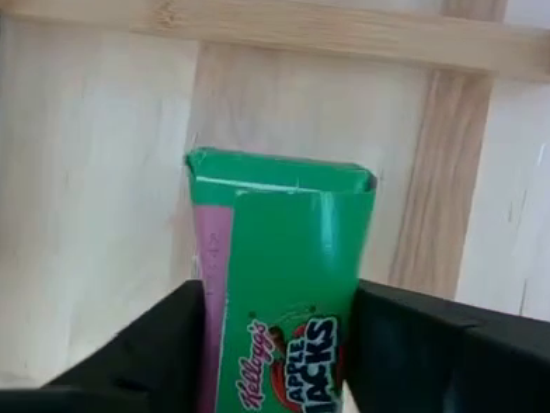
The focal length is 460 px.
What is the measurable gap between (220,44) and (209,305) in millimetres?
167

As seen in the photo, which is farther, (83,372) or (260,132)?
(260,132)

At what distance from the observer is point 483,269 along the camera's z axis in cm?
22.4

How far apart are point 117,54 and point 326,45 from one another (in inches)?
4.01

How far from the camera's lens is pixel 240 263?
0.270ft

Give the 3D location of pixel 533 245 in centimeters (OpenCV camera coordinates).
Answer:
(11.8, 1.8, 22.2)

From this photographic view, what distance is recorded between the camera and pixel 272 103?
22.2 centimetres

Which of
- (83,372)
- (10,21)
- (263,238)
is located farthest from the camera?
(10,21)

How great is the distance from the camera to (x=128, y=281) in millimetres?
226

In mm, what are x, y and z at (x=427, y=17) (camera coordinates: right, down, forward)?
(67, -84, 213)

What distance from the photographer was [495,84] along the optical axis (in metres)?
0.221

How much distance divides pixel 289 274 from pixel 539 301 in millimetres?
187

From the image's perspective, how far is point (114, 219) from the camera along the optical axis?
8.84 inches

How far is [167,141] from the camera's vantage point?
223 millimetres

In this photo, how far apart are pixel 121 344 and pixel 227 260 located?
2.4 centimetres

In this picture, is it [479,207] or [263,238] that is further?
[479,207]

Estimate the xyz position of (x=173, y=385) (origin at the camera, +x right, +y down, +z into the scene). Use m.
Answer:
(-0.016, 0.028, 0.070)

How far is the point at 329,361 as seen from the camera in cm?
8.5

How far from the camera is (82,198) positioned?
0.224 metres

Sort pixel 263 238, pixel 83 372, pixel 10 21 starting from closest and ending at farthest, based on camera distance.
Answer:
pixel 83 372, pixel 263 238, pixel 10 21

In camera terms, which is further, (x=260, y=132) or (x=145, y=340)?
(x=260, y=132)

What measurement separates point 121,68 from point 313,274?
0.180 m

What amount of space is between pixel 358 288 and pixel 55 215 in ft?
0.614
